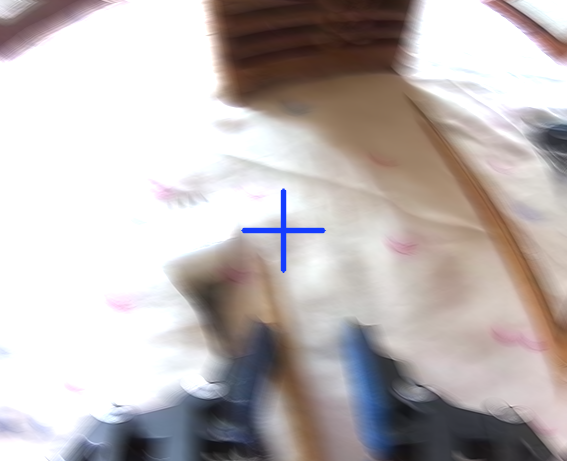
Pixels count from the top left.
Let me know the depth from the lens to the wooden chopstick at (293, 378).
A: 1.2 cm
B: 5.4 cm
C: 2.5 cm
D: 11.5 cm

D

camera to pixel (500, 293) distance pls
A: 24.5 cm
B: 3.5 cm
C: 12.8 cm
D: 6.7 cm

C

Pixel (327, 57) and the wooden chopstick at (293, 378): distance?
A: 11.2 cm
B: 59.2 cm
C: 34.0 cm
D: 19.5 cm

D

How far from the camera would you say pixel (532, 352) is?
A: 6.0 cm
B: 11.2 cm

B

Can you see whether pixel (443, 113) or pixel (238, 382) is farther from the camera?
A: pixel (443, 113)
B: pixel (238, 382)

A

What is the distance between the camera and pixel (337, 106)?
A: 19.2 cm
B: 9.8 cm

A

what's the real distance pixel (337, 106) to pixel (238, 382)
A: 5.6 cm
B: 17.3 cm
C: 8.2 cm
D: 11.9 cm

B

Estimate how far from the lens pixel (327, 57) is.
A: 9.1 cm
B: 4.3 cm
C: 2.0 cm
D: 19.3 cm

D

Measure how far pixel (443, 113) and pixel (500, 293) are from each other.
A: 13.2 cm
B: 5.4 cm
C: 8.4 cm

A

